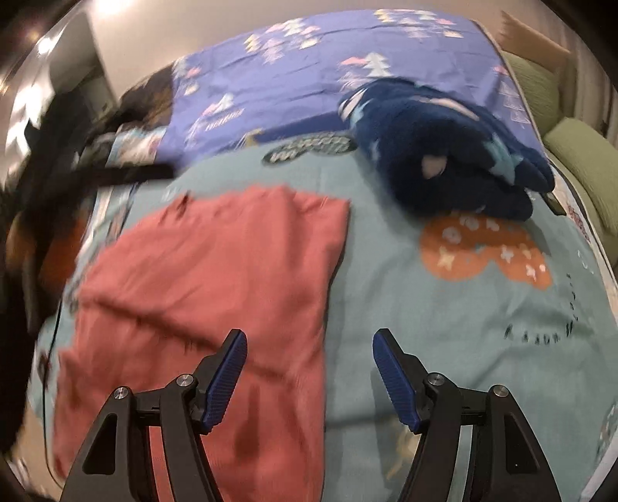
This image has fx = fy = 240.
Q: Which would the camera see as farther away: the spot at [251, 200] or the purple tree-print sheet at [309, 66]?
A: The purple tree-print sheet at [309, 66].
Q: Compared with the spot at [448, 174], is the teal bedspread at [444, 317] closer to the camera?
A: Yes.
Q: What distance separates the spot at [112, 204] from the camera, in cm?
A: 69.5 cm.
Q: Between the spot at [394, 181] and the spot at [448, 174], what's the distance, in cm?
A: 5.0 cm.
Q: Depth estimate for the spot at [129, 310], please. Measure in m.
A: 0.188 m.
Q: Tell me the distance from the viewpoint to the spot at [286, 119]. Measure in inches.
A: 21.9 in.
